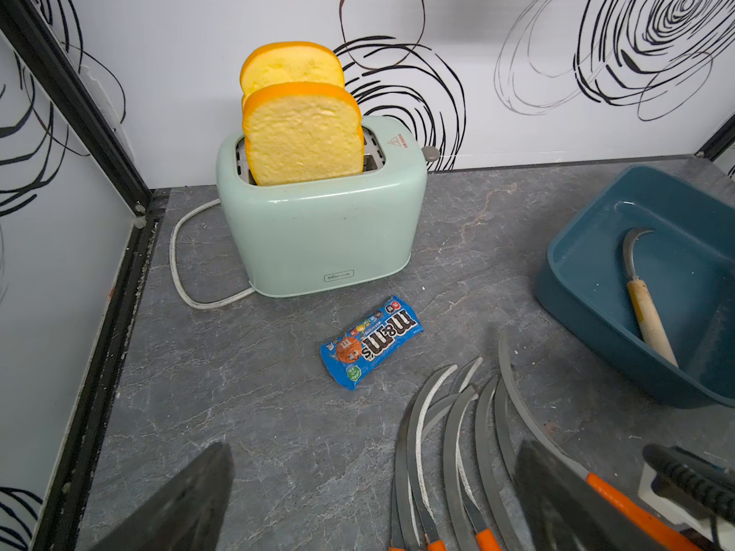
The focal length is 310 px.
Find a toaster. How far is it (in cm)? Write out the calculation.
Pixel: (319, 234)
Opposite edges: (227, 219), (423, 193)
Span in the image = sqrt((423 - 227)^2 + (219 - 193)^2) = 198 px
True span ≈ 20.5 cm
Distance from the camera = focal length * true span / span in the image = 310 * 20.5 / 198 = 32.1 cm
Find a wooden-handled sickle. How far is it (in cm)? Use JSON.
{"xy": [637, 291], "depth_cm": 43.3}
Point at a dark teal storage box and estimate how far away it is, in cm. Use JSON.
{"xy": [717, 267], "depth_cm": 49.4}
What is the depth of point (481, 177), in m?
0.586
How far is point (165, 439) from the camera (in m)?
0.316
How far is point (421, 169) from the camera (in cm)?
33.1
